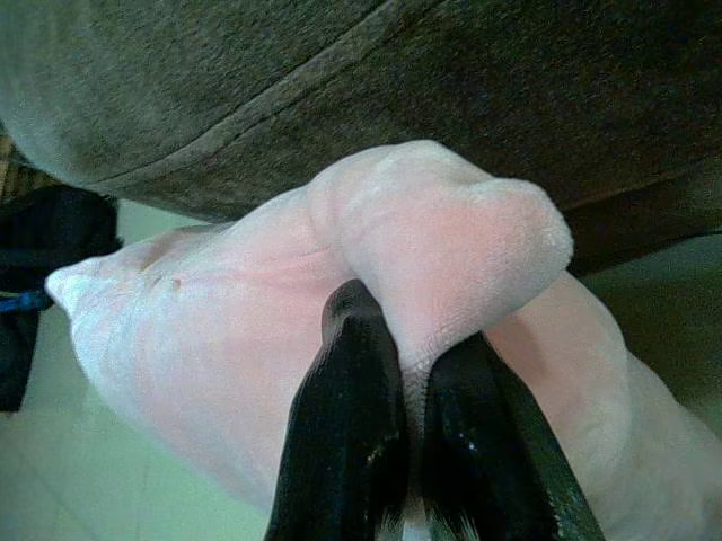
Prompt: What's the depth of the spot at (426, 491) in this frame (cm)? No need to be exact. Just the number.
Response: 7

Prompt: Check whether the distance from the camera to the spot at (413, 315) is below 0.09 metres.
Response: yes

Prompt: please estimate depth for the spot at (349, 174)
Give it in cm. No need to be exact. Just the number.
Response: 12

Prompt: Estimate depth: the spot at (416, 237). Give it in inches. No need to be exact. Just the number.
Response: 3

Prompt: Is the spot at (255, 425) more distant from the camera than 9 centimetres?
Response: yes

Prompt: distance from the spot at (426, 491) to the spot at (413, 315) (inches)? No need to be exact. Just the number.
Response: 1

